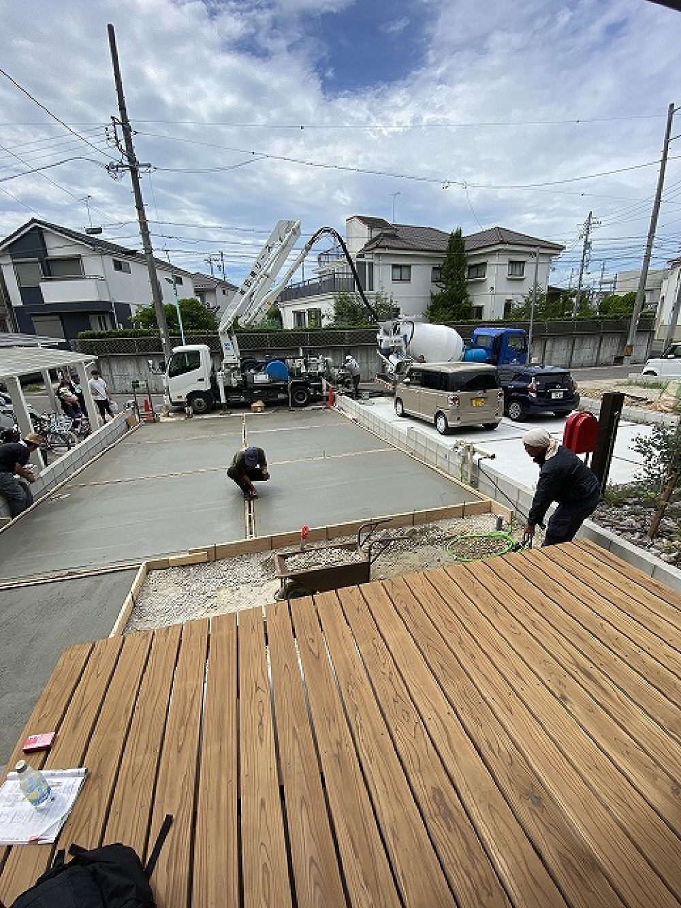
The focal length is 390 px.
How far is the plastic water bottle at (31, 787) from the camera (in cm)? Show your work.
Edge pixels: (19, 760), (45, 806)
True size: about 18.6 cm
Size in pixels = sqrt((45 - 19)^2 + (806 - 760)^2) = 53 px
Distance from the camera = focal length * true size / size in pixels = 390 * 18.6 / 53 = 136.9 cm
